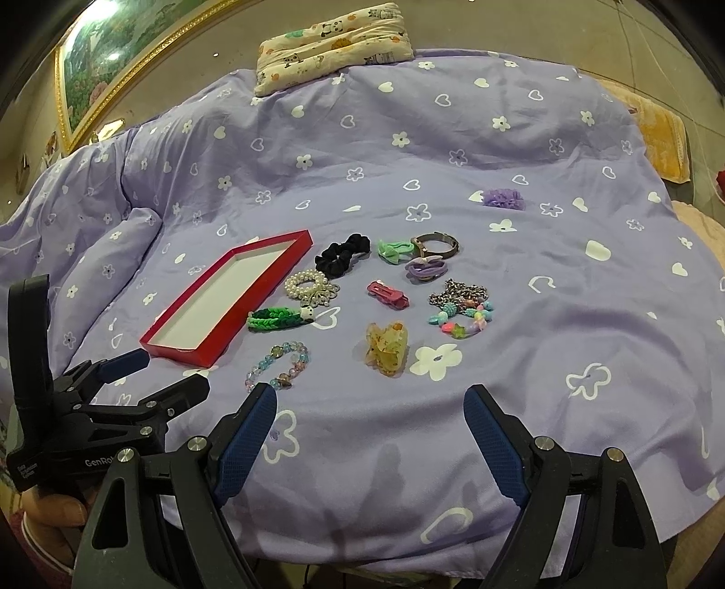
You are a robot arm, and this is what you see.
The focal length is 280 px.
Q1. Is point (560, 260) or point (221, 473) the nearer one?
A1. point (221, 473)

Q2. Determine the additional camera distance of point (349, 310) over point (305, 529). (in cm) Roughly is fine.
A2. 16

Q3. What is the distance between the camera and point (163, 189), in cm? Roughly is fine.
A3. 68

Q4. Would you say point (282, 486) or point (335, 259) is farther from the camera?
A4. point (335, 259)

